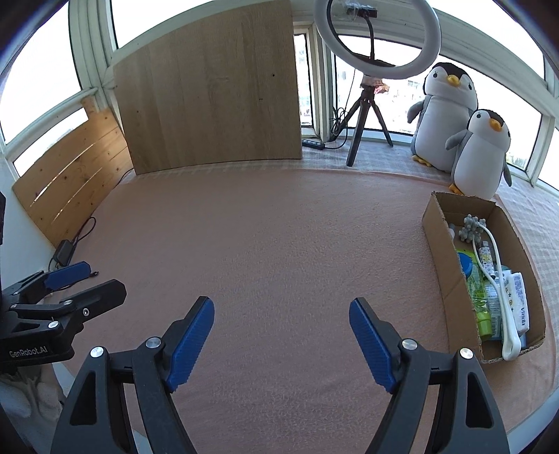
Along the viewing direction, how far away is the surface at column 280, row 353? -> It's 8.5 inches away.
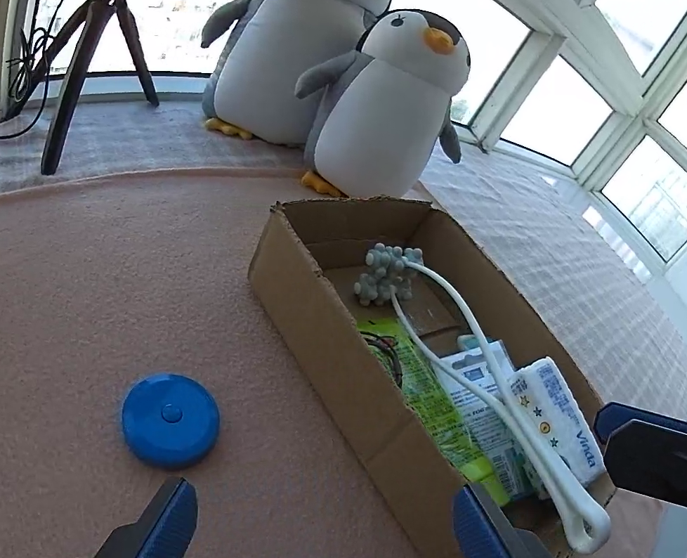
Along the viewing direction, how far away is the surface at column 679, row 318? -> It's 37.0 inches away.
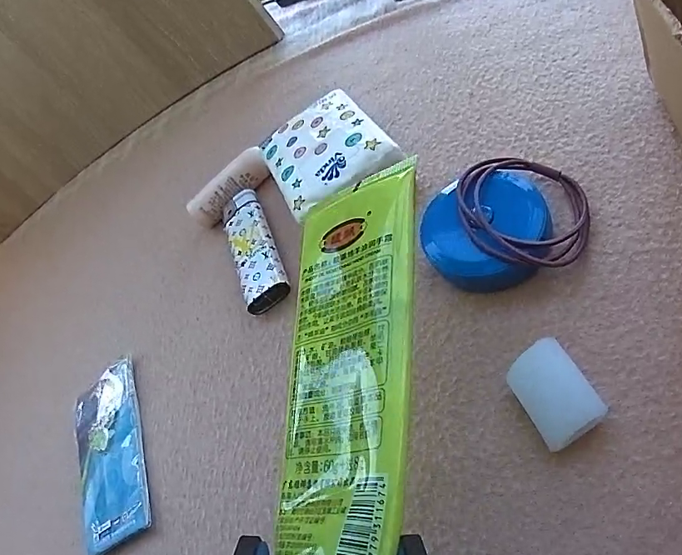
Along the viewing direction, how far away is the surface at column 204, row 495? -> It's 8.0 inches away.
